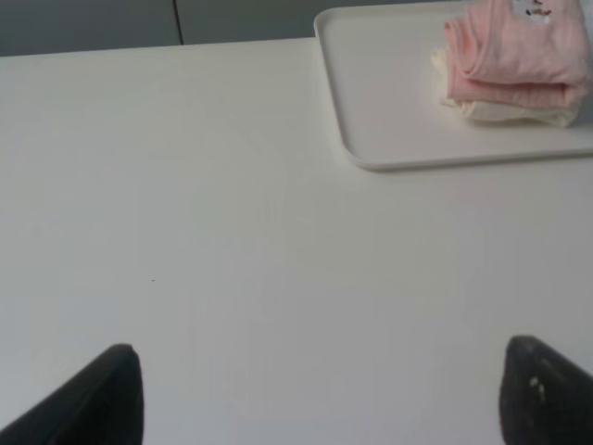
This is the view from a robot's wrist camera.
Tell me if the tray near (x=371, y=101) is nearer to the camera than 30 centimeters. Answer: no
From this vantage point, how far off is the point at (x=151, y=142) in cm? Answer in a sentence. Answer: It's 55.6 centimeters away.
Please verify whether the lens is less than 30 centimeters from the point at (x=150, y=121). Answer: no
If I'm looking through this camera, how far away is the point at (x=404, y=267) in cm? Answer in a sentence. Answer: The point at (x=404, y=267) sits about 46.3 centimeters away.
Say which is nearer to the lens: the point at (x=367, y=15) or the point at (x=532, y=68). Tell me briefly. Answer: Looks like the point at (x=532, y=68).
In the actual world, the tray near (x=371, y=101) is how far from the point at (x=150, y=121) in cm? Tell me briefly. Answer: Straight line: 22.9 centimeters.
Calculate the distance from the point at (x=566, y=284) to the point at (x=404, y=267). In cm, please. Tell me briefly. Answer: About 13.0 centimeters apart.
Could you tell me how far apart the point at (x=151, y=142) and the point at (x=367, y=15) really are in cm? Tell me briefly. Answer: Around 31.7 centimeters, point to point.
